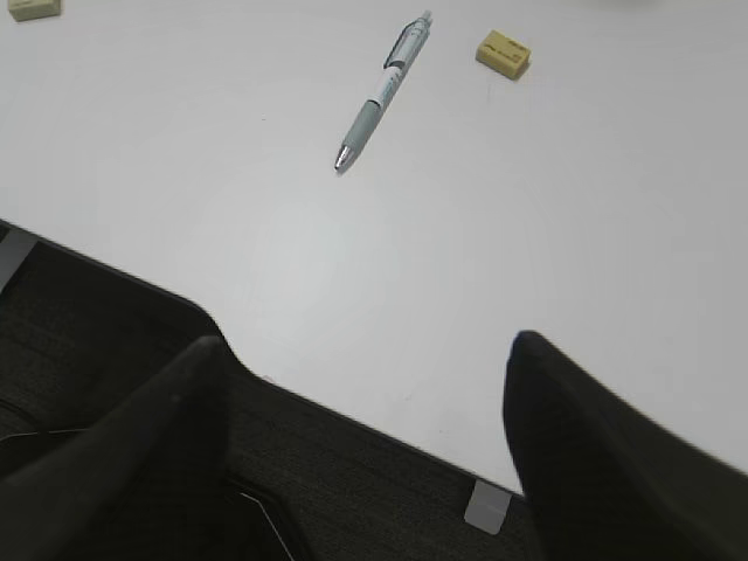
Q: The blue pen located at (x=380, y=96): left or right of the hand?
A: right
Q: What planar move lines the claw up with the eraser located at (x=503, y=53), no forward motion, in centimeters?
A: right: 9.7cm, up: 3.8cm
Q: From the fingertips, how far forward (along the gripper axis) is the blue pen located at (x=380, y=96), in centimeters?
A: ~29.3cm
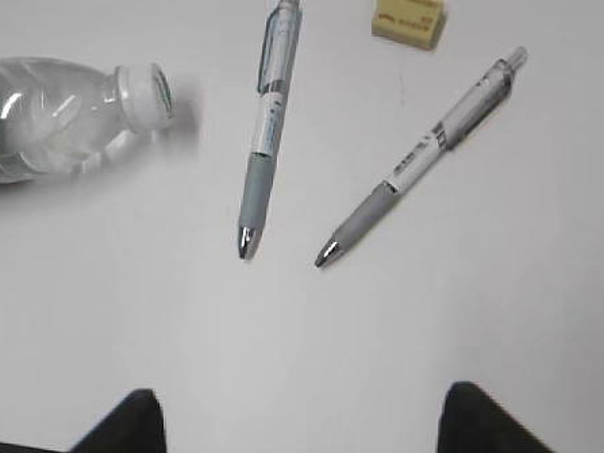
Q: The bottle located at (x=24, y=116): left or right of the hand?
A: left
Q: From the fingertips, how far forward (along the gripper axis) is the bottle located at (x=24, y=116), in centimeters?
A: ~23.1cm
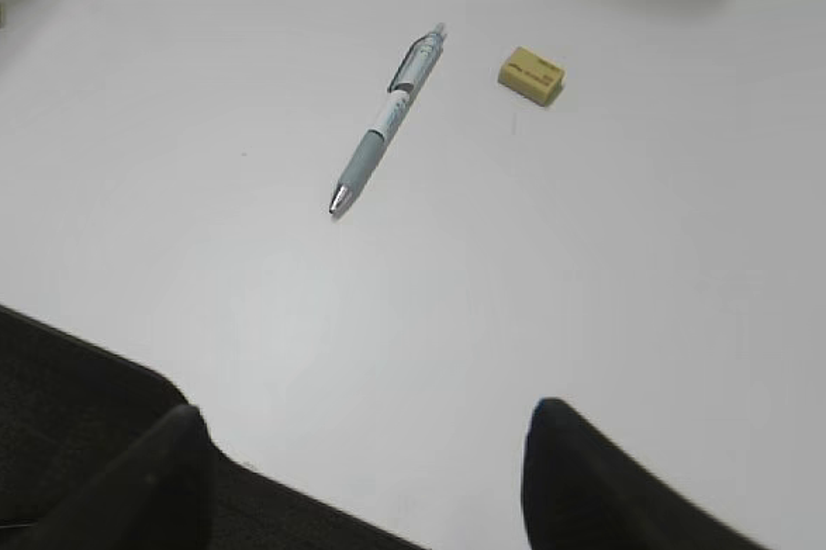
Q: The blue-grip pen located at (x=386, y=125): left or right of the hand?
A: right
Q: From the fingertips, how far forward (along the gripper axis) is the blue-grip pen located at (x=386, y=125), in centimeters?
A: ~29.3cm
